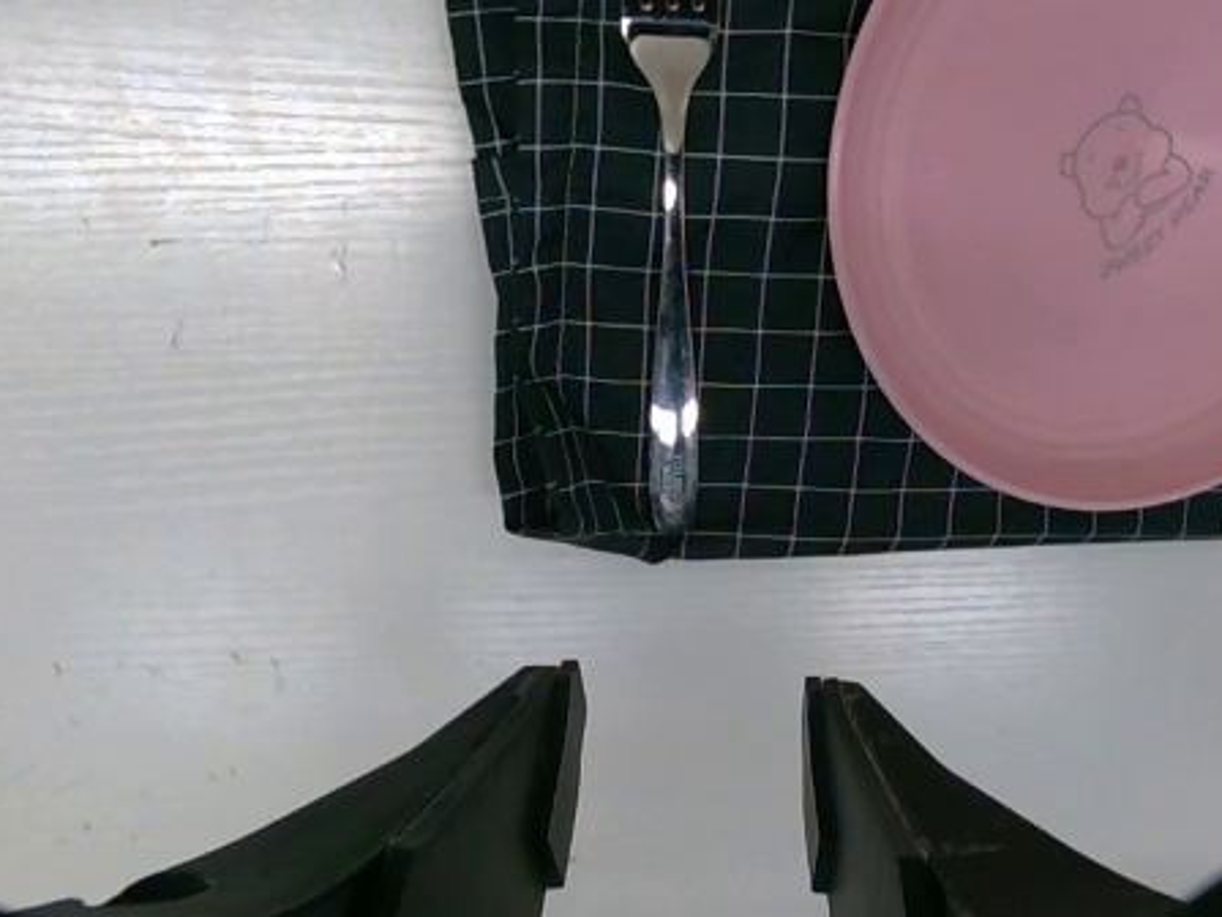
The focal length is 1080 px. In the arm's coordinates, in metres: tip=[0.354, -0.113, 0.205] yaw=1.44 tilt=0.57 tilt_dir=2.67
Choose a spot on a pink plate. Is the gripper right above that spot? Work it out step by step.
Pink plate: pixel (1149, 151)
Going straight down, the gripper lands at: (582, 424)
Offset right in the image: about 0.173 m
Offset up in the image: about 0.079 m
Image right, in the arm's axes = (cos(yaw), sin(yaw)) = (cos(1.44), sin(1.44)) = (0.130, 0.991)
Image up, in the arm's axes = (-sin(yaw), cos(yaw)) = (-0.991, 0.130)
Move = offset right * image right + offset up * image up = 0.173 * (0.130, 0.991) + 0.079 * (-0.991, 0.130) = (-0.056, 0.182) m
Target = tip + move = (0.354, -0.113) + (-0.056, 0.182) = (0.298, 0.069) m
Length of the move = sqrt((-0.056)^2 + 0.182^2) = 0.190 m
Lined up (within 0.02 m)? 0.190 >= 0.02, so no
